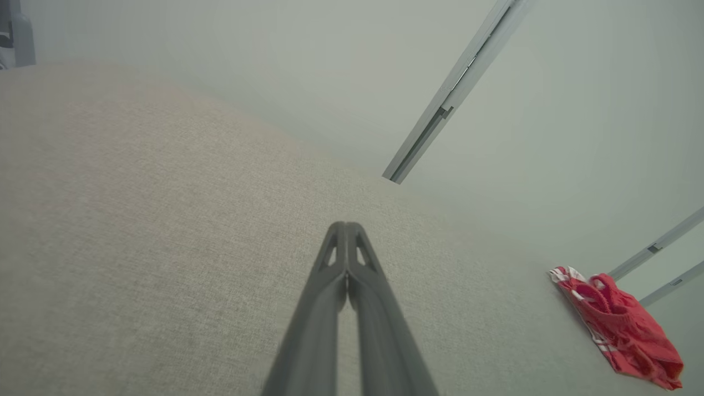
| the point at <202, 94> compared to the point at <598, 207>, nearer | The point at <202, 94> |
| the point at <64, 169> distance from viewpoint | 7.6 inches |
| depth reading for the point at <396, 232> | 13.5 inches |
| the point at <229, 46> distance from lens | 23.9 inches |
